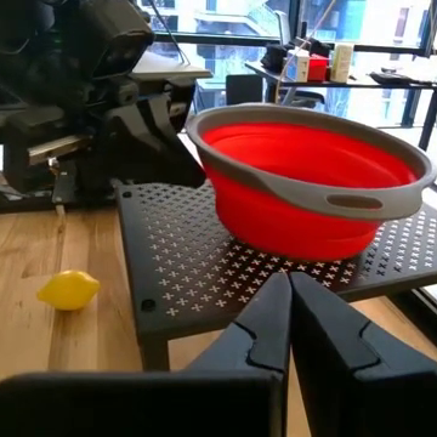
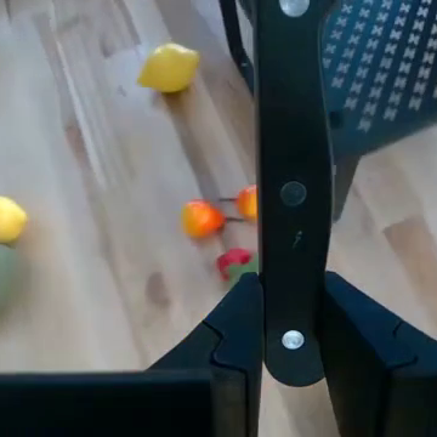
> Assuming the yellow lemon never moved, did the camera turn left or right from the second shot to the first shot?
Right.
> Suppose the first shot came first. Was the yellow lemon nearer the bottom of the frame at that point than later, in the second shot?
Yes.
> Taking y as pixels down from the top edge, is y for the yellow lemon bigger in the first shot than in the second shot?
Yes.
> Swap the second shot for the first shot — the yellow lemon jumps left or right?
Left.
